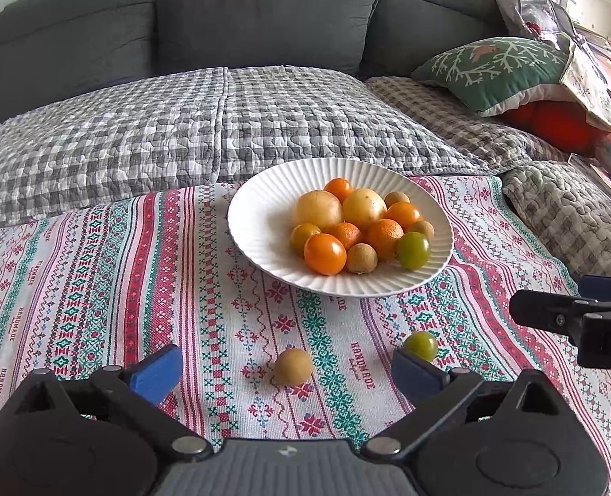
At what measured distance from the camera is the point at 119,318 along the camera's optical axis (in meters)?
0.239

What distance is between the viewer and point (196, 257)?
0.301 m

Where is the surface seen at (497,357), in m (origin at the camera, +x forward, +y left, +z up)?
(0.234, -0.164, -0.089)

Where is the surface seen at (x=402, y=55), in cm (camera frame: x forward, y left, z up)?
(78.8, -27.8, 54.5)

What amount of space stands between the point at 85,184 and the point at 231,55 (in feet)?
1.891

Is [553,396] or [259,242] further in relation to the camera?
[259,242]

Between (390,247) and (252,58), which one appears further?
(252,58)

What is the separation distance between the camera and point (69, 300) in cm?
25.1

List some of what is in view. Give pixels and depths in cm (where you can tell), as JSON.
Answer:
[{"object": "brown fruit", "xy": [294, 367], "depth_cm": 20.7}, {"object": "green tomato", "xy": [421, 345]}, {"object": "white ribbed plate", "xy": [252, 232], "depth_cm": 29.4}, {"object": "patterned tablecloth", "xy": [75, 280], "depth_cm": 26.9}]

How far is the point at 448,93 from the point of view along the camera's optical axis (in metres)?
0.691

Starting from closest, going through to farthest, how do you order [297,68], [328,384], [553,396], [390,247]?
[553,396] → [328,384] → [390,247] → [297,68]

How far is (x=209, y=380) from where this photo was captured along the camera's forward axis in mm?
207

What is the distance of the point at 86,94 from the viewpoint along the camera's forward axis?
64.2 cm

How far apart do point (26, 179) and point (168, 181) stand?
225mm

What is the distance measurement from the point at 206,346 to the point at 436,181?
34.5 centimetres

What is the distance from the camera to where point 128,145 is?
36.6cm

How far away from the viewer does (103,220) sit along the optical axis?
0.331 metres

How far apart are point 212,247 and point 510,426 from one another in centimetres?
28.6
